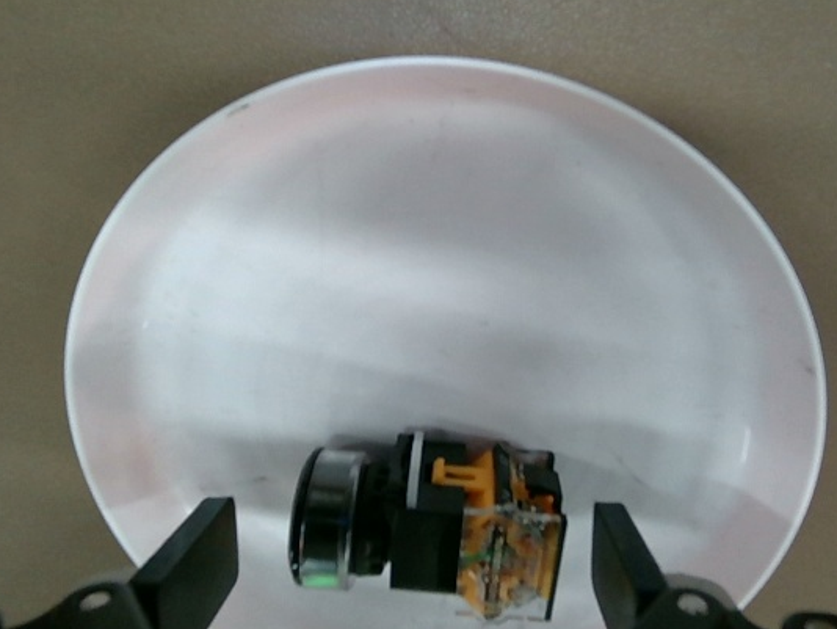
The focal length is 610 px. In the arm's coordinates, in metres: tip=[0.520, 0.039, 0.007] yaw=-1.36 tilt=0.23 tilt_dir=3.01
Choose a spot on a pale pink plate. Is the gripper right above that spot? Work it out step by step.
Pale pink plate: at (427, 231)
Going straight down, the gripper lands at: (419, 516)
Offset right in the image: about 0.003 m
Offset up in the image: about 0.077 m
Image right, in the arm's axes = (cos(yaw), sin(yaw)) = (cos(-1.36), sin(-1.36)) = (0.209, -0.978)
Image up, in the arm's axes = (-sin(yaw), cos(yaw)) = (0.978, 0.209)
Move = offset right * image right + offset up * image up = 0.003 * (0.209, -0.978) + 0.077 * (0.978, 0.209) = (0.076, 0.013) m
New position = tip + move = (0.520, 0.039) + (0.076, 0.013) = (0.596, 0.052) m
Distance to move = sqrt(0.076^2 + 0.013^2) = 0.077 m
Lined up (within 0.02 m)? 0.077 >= 0.02, so no
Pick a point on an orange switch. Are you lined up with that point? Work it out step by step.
Orange switch: at (433, 530)
Going straight down, the gripper lands at: (419, 516)
Offset right in the image: about 0.006 m
Offset up in the image: about 0.010 m, ignoring height (the point only appears below the landing spot because of the viewpoint)
Image right, in the arm's axes = (cos(yaw), sin(yaw)) = (cos(-1.36), sin(-1.36)) = (0.209, -0.978)
Image up, in the arm's axes = (-sin(yaw), cos(yaw)) = (0.978, 0.209)
Move = offset right * image right + offset up * image up = 0.006 * (0.209, -0.978) + 0.010 * (0.978, 0.209) = (0.011, -0.004) m
New position = tip + move = (0.520, 0.039) + (0.011, -0.004) = (0.531, 0.035) m
Distance to move = sqrt(0.011^2 + (-0.004)^2) = 0.012 m
Lined up (within 0.02 m)? 0.012 < 0.02, so yes
